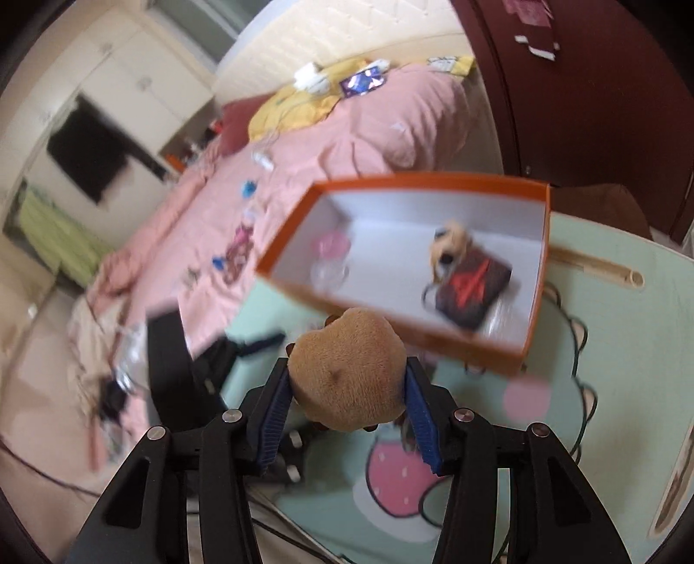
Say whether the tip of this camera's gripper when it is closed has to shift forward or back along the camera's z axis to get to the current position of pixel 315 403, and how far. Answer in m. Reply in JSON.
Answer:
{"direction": "back", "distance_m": 0.030}

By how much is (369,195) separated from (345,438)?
228 millimetres

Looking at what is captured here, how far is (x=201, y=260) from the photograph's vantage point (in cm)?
67.5

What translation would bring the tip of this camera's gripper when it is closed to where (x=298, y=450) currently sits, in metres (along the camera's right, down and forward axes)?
(-0.037, 0.076, 0.036)

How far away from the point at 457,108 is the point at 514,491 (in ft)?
2.429

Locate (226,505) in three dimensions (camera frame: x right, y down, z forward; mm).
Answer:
(-25, 44, 38)

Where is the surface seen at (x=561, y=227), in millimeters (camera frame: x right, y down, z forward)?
(199, -62, 185)

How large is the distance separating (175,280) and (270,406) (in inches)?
33.49

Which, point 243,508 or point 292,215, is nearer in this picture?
point 243,508

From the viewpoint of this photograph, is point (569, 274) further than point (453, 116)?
No

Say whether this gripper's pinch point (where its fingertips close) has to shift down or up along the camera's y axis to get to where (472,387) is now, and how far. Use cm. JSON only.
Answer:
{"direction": "down", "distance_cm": 3.1}

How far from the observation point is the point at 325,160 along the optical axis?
1.752ft

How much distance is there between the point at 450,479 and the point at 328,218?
0.929 ft

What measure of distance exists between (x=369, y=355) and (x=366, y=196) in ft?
0.675

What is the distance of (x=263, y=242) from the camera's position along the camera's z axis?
49.9 centimetres

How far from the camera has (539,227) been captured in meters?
0.176

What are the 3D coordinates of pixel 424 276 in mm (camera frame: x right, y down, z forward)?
(68, -16, 234)

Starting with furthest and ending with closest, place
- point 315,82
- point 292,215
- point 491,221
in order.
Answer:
point 315,82, point 292,215, point 491,221

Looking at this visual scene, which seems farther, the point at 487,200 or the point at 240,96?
the point at 240,96

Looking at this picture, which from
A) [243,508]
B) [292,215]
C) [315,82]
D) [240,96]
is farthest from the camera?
[240,96]

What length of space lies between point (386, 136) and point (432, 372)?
47.9 cm

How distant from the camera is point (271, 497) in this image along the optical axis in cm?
18.7

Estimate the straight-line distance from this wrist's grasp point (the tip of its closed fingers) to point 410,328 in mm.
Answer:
45

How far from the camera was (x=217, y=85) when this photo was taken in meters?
1.243

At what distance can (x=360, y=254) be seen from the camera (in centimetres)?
28.4

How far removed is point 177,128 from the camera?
51.98 inches

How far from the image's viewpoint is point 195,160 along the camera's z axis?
4.850 ft
